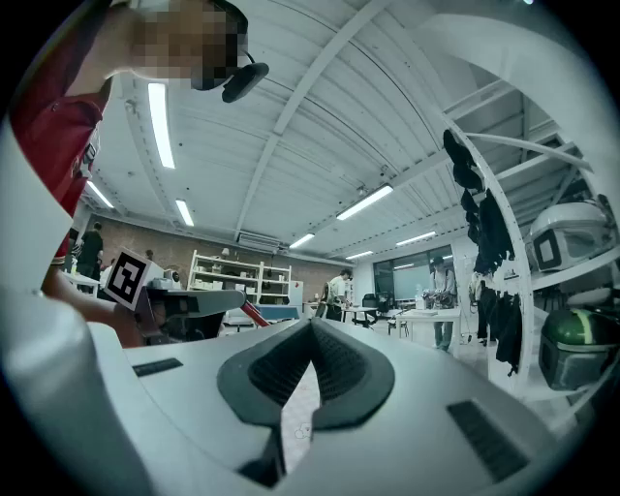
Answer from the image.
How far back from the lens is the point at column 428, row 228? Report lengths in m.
around 3.51 meters

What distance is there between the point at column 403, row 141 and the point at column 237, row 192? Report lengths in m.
around 2.98 meters

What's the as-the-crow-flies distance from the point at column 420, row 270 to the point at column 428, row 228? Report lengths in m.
around 1.66 meters

